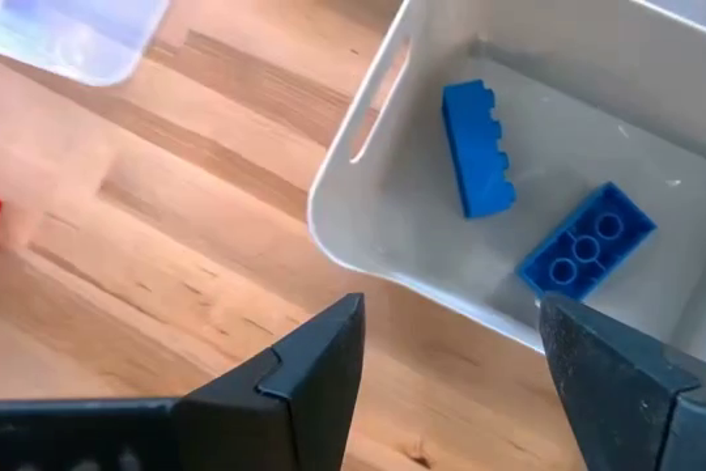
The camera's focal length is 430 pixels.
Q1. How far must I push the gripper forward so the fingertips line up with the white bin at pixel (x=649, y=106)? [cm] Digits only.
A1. 13.1

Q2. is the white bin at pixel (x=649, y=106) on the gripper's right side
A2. Yes.

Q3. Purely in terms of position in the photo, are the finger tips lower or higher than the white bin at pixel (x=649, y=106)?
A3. Lower.

